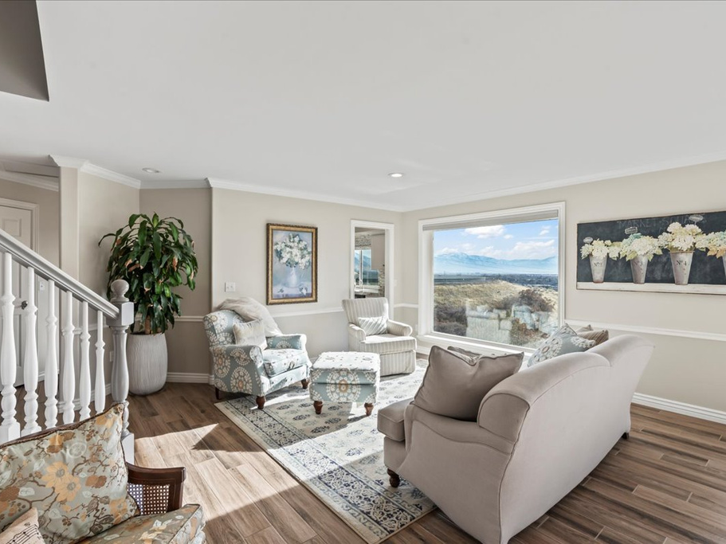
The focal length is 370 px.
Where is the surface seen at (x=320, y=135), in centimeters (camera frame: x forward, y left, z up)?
(280, 32, 103)

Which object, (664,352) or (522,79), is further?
(664,352)

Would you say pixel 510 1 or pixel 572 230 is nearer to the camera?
pixel 510 1

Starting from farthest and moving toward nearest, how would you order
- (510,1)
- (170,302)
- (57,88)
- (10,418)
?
(170,302) > (57,88) > (10,418) > (510,1)

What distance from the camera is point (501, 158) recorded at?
3362 mm

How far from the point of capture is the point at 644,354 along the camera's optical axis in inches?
104

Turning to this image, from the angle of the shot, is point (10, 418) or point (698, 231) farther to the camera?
point (698, 231)

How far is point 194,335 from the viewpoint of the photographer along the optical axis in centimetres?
439

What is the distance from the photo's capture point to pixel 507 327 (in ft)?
16.3

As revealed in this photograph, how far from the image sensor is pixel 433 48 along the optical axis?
5.52ft

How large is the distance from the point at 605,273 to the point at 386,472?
10.1 ft

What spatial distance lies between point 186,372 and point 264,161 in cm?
265

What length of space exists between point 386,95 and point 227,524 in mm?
2518

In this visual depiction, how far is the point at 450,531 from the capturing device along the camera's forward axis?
76.6 inches

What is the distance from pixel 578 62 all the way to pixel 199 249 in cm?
400

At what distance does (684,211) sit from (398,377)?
10.9 ft

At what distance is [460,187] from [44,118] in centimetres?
393

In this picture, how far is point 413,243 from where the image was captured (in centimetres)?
599

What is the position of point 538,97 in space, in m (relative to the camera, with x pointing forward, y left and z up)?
(2.16, -1.02, 1.01)

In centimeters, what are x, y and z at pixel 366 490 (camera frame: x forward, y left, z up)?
(228, -2, -133)

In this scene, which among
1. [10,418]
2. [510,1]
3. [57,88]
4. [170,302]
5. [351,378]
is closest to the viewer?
[510,1]

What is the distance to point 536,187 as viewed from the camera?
14.5ft

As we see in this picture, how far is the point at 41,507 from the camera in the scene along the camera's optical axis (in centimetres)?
117
